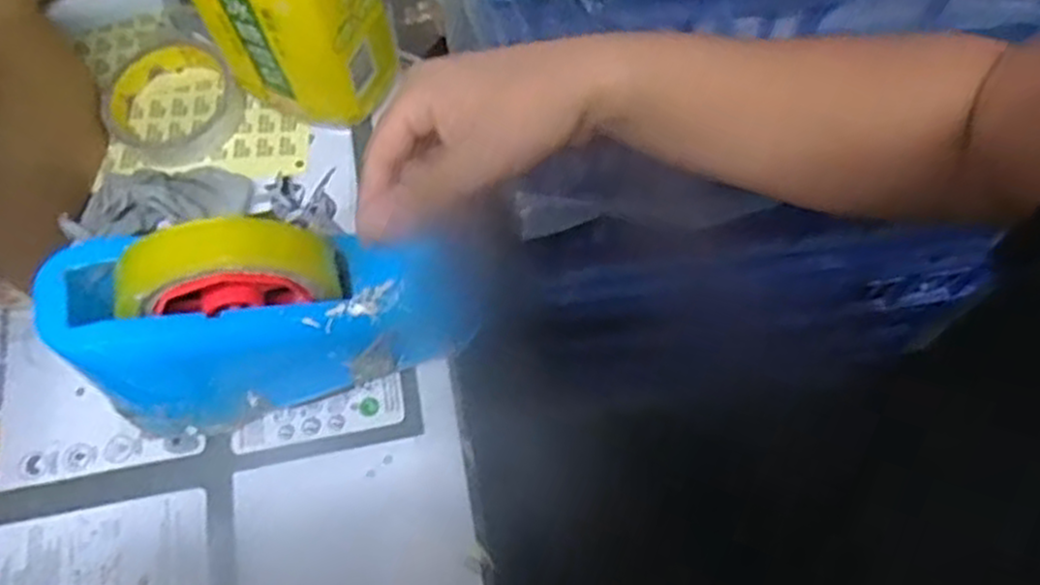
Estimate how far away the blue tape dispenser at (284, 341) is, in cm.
38.9
